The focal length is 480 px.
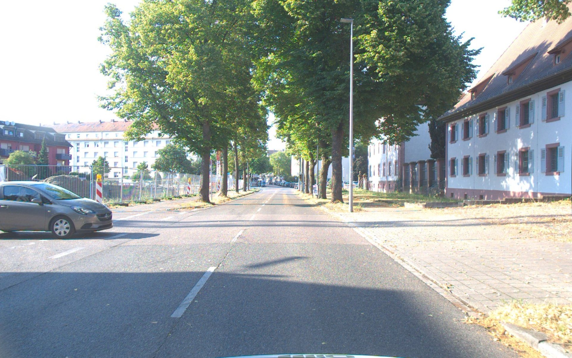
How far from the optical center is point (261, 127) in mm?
57046

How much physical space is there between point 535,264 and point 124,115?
27.3 metres

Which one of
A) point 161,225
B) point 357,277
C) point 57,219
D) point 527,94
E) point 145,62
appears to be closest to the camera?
point 357,277

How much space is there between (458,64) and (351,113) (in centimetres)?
590

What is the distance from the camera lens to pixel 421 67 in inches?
929

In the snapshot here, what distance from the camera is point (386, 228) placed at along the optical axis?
14.1 meters

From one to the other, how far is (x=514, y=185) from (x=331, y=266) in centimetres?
2803

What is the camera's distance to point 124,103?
31801 millimetres

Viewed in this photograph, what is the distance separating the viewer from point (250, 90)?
40.6 meters

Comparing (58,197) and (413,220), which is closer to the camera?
(58,197)

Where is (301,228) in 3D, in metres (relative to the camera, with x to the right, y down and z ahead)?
(0.32, 1.45, 14.04)

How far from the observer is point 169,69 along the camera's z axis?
25003mm

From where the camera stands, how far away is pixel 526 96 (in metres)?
30.7

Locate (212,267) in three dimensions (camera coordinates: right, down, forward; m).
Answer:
(-1.30, 1.44, 7.99)

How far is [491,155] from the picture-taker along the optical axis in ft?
118

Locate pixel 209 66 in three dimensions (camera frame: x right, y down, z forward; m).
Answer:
(-4.25, -5.45, 25.18)

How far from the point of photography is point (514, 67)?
110ft

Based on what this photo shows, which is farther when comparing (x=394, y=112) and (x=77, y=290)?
(x=394, y=112)

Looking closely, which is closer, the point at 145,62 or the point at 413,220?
the point at 413,220

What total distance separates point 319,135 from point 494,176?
13.3m

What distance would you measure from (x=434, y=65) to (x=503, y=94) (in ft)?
40.5

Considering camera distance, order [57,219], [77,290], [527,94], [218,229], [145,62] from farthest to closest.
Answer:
[527,94] > [145,62] > [218,229] > [57,219] > [77,290]

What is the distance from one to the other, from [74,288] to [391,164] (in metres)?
63.5
